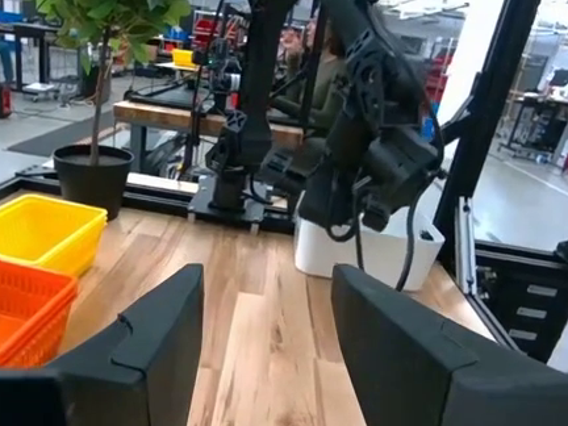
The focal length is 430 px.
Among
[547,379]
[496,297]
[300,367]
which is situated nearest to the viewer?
[547,379]

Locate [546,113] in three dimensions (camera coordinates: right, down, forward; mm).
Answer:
(2791, -1068, 4875)

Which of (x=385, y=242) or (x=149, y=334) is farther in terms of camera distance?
(x=385, y=242)

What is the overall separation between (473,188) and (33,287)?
2.068ft

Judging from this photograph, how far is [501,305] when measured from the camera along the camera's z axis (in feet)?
2.49

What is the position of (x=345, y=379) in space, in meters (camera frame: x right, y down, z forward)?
(0.058, 0.162, 0.424)

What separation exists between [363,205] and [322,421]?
0.784 feet

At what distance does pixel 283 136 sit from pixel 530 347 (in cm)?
85.3

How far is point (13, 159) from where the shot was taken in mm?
2992

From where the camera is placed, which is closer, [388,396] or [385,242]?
[388,396]

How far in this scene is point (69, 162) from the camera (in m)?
0.59

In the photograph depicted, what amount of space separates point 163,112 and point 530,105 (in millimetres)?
4546

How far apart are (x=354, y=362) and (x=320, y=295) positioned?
48.1 cm

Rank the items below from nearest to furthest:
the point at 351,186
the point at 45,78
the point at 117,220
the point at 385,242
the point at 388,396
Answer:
the point at 388,396, the point at 351,186, the point at 385,242, the point at 117,220, the point at 45,78

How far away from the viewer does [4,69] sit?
13.992 ft

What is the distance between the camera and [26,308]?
37.7 cm

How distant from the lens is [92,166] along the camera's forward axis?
59.3 cm

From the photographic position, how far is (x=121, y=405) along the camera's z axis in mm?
45

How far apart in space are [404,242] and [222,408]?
13.08 inches

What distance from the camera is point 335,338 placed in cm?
48.3

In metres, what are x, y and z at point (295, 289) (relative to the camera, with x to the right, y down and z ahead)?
(0.013, 0.101, 0.565)

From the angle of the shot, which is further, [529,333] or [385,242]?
[529,333]

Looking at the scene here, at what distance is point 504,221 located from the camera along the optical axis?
131.25 inches
